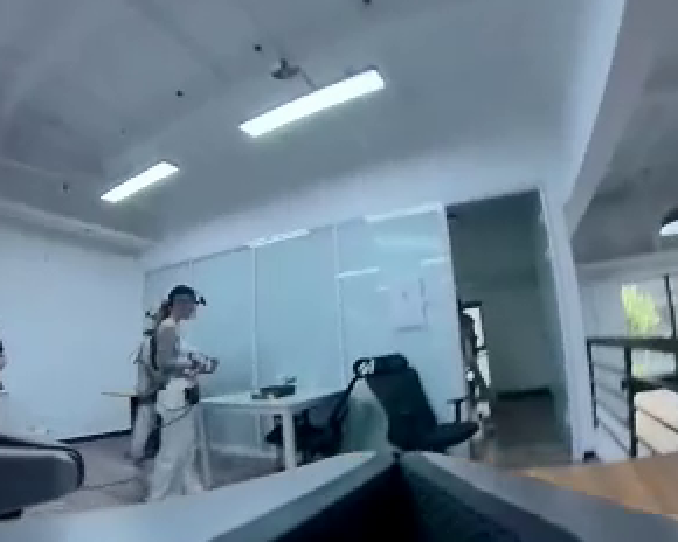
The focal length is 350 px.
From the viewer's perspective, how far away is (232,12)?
252.7 cm

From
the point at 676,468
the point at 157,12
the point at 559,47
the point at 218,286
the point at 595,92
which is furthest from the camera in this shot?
the point at 218,286

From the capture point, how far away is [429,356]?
291.8 cm

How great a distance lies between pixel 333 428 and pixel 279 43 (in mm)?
3292

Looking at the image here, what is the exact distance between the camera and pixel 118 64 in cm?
295.5

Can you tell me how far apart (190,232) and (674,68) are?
5.836 m

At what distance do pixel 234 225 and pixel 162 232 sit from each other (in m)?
1.470

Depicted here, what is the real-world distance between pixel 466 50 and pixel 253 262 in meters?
3.082

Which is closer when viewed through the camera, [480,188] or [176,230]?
[480,188]

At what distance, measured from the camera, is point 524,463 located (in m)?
2.416

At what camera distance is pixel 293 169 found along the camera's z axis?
4005 millimetres

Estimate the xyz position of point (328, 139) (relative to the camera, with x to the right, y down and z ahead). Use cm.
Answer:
(-14.2, -148.0, 385.0)

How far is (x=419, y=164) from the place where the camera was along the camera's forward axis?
129.17 inches

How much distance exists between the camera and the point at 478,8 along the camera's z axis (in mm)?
2290

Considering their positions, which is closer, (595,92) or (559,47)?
(595,92)

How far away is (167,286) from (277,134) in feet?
8.223

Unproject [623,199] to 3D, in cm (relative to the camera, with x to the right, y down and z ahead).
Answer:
(423.6, -112.9, 420.7)

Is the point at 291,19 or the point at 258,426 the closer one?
the point at 291,19

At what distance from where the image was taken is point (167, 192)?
490.5 cm

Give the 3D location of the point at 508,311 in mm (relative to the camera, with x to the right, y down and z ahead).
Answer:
(2749, 671, 5266)

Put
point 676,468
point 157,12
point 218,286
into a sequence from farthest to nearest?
point 218,286 > point 157,12 > point 676,468

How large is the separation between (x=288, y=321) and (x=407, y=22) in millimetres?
2996

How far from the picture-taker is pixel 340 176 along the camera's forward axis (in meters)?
3.692
